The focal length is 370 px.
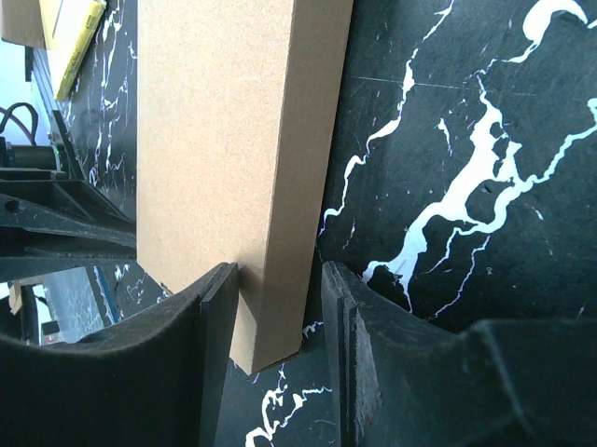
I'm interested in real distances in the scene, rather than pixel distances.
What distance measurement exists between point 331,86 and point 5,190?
0.742ft

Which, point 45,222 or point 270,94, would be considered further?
point 45,222

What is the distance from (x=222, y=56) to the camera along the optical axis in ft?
0.468

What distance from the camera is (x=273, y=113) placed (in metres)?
0.125

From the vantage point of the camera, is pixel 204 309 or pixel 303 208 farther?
pixel 303 208

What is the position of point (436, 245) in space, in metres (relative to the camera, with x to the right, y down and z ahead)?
(0.045, 0.006, 0.119)

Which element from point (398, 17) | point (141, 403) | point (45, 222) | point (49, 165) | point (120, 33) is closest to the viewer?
point (141, 403)

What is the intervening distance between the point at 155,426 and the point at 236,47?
0.124 meters

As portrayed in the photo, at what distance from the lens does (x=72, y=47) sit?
381 mm

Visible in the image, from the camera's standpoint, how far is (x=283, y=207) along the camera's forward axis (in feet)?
0.445

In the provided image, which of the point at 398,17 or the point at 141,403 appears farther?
the point at 398,17

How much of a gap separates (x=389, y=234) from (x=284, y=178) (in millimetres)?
43

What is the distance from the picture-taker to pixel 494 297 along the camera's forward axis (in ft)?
0.352

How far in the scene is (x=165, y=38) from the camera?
0.176 m

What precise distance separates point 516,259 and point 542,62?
0.052 meters

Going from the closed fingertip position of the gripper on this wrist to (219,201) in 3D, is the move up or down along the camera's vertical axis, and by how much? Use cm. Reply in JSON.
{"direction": "up", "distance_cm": 2.8}

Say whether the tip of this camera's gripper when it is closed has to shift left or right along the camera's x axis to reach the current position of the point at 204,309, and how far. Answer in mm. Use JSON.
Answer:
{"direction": "left", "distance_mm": 17}

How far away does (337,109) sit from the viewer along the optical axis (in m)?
0.144

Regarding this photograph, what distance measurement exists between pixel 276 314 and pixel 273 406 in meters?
0.079

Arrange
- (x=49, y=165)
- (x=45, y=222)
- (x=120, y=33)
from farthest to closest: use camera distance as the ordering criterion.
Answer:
(x=49, y=165), (x=120, y=33), (x=45, y=222)

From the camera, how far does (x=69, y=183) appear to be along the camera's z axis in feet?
0.880

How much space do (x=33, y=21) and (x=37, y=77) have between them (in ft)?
0.438

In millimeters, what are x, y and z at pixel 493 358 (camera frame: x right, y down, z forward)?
(19, 13, 36)

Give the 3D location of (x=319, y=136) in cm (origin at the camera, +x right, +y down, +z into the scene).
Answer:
(0.8, -3.4, 13.7)

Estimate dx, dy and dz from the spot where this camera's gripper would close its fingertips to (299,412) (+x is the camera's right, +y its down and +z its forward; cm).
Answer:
(0.8, 7.6, 3.3)

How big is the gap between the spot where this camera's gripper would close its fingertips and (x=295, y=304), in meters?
0.019

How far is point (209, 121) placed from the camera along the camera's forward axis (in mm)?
155
